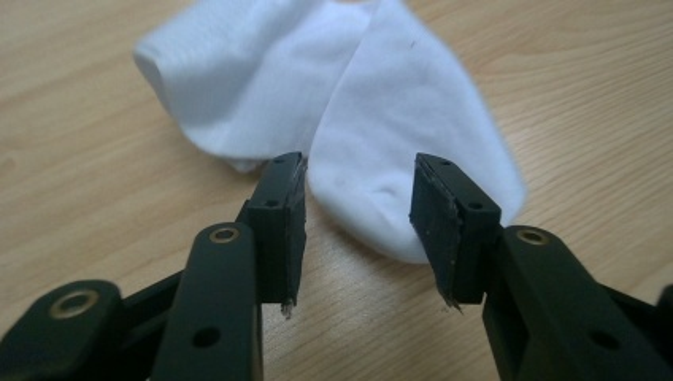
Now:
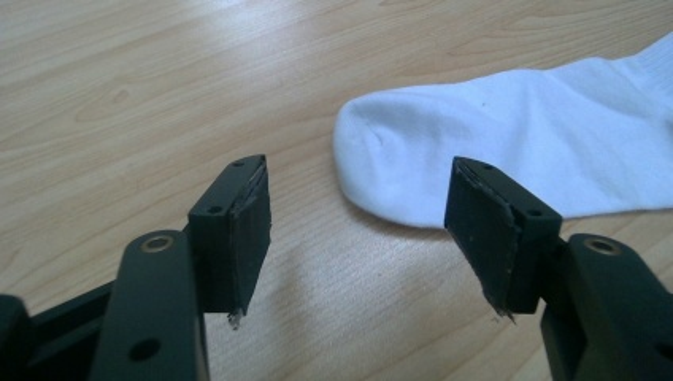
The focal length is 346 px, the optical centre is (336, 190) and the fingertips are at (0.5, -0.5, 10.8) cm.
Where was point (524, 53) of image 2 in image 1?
[501, 105]
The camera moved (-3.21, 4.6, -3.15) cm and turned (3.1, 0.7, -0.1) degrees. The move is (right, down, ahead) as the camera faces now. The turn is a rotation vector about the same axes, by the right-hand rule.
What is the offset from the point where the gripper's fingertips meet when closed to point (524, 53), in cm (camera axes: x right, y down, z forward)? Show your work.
Match in image 1: (501, 105)
Lens distortion: small
With the camera's turn undone = (501, 105) rotated by (-3.1, -0.7, 0.1) degrees = (494, 125)
Parallax in y = 125 - 53 = 72 px
Pixels from centre = 125 - 190 = -65 px
Depth = (focal length * move down - pixels from centre * move ahead) / parallax = (346 * 4.6 - (-65) * (-3.15)) / 72 = (1591.6 - 204.75) / 72 = 1386.85 / 72 = 19.3 cm
Right of the camera = (x - centre x) * depth / focal length = (524 - 336) * 19.3 / 346 = 10.5 cm
Down from the camera = (y - centre y) * depth / focal length = (53 - 190) * 19.3 / 346 = -7.6 cm
From the fingertips = (right, down, depth) - fingertips = (10.5, -7.6, 19.3) - (0.5, -0.5, 10.8) = (10.0, -7.1, 8.5) cm
Between the fingers? no
